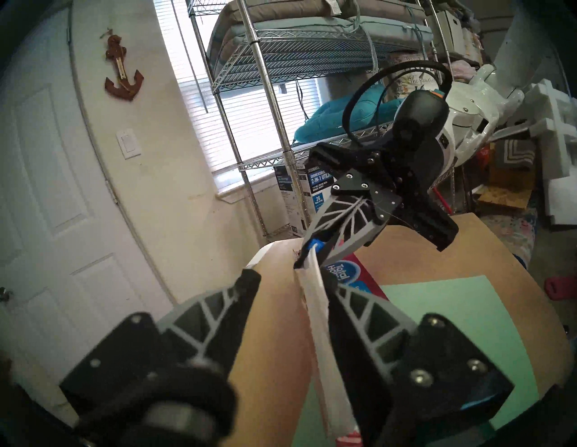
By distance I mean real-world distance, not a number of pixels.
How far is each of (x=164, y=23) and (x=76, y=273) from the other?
3.964ft

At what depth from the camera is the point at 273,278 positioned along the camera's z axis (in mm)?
415

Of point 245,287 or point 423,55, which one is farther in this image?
point 423,55

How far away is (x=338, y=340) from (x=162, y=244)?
1042 millimetres

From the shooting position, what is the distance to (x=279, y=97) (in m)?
1.218

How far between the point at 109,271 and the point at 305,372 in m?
1.031

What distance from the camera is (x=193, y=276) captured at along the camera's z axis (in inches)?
41.00

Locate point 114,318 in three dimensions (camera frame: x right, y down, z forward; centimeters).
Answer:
(-80.7, 44.6, 88.9)

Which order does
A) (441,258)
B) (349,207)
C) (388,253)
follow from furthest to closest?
(388,253)
(441,258)
(349,207)

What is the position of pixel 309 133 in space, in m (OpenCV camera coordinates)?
(0.112, -0.454, 1.107)

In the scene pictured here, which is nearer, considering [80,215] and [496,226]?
[80,215]

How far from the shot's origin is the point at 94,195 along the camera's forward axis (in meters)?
0.795

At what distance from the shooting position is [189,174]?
37.96 inches

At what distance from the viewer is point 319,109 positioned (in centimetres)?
129.0

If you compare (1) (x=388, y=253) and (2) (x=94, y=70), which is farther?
(2) (x=94, y=70)

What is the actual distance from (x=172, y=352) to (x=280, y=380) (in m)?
0.201

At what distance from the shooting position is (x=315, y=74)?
45.28 inches

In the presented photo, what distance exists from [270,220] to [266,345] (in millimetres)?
969

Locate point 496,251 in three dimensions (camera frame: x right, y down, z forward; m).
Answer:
(0.320, 0.045, 0.286)

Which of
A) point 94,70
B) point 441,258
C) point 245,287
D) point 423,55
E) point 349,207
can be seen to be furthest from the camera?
point 423,55

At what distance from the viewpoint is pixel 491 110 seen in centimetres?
24.4

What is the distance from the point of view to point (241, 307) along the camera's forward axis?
9.5cm

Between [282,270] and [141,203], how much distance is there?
779 millimetres
